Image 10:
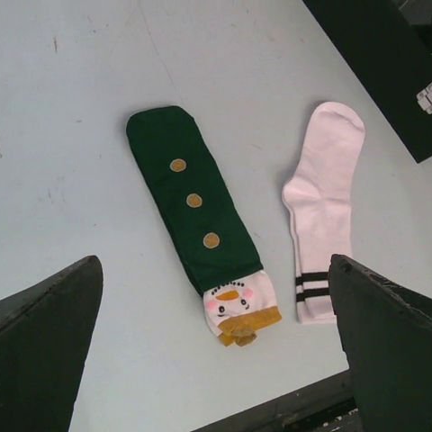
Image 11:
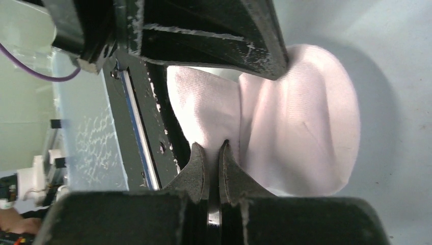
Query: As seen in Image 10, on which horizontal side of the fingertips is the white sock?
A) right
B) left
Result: A) right
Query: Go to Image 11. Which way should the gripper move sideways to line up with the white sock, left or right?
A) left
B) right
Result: B) right
